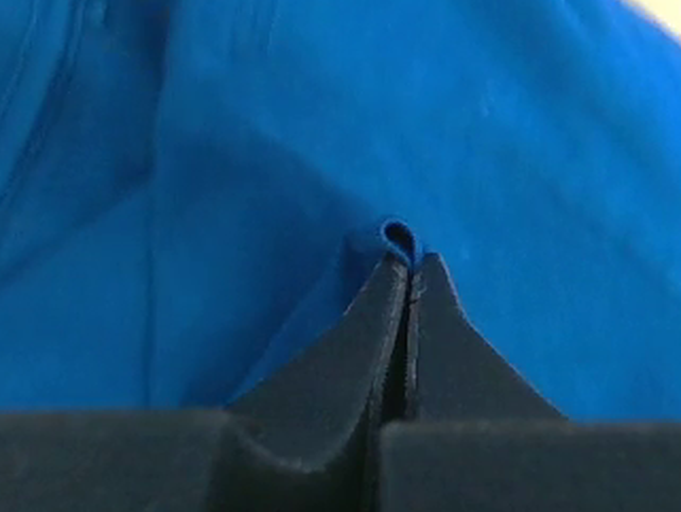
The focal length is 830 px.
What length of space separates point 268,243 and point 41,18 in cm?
6.1

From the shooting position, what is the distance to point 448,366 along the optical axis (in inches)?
3.73

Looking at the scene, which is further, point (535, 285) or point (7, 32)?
point (535, 285)

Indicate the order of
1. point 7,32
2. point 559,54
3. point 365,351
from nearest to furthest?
point 365,351
point 7,32
point 559,54

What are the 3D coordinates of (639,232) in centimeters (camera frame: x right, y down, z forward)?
(7.3, -0.5, 19.6)

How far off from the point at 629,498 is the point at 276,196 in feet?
0.483

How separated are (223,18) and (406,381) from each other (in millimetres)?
92

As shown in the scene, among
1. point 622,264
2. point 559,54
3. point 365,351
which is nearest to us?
point 365,351

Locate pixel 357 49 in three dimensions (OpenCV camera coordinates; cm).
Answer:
(0.4, -4.3, 17.2)

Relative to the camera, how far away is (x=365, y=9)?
6.71 inches

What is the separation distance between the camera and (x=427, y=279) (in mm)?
131

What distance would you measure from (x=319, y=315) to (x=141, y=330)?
36 millimetres

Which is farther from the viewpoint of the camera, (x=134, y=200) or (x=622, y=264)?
(x=622, y=264)

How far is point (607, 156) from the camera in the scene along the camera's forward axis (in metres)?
0.188

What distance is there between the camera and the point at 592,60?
0.179 m

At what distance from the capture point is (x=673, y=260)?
0.658ft

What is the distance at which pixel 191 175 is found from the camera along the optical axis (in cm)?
17.1

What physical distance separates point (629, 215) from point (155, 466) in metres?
0.177

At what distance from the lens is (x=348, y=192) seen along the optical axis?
18.0 centimetres

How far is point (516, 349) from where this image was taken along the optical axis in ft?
0.657

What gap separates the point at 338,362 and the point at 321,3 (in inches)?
3.69

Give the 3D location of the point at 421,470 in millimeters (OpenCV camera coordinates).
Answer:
(3, 8, 34)

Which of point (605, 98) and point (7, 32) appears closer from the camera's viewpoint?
point (7, 32)
